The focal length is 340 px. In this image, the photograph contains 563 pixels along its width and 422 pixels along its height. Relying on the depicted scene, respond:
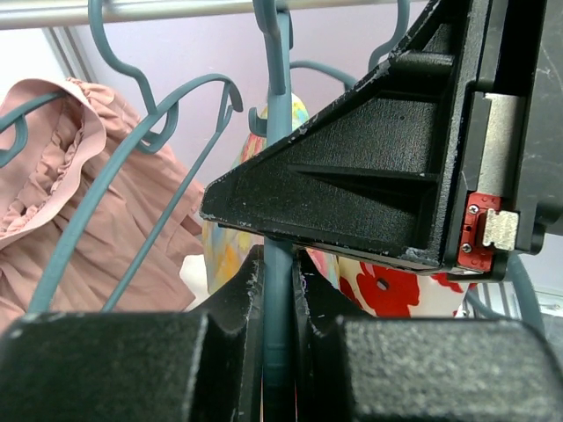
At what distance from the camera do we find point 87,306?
0.31m

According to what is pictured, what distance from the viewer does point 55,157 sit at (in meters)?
0.31

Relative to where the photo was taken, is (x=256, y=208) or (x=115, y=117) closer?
(x=256, y=208)

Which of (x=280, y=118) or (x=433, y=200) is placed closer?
(x=433, y=200)

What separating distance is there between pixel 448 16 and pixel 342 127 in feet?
0.16

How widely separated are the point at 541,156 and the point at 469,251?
1.27 inches

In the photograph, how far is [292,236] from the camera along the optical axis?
0.370 ft

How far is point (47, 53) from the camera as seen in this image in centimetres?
52.8

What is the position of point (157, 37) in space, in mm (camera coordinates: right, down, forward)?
(-183, -257, 509)

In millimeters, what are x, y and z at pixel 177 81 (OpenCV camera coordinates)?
(-167, -208, 550)

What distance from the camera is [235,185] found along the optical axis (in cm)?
12.8

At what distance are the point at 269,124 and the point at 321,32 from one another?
383 millimetres

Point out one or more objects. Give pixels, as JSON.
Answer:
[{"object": "hanger", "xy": [279, 105]}]

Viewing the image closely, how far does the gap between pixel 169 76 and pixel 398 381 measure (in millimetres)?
596

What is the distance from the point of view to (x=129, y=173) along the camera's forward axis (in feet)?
1.18

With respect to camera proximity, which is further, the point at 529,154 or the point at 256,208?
the point at 256,208

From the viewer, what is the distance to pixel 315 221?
11.1 cm

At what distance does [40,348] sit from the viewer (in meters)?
0.04
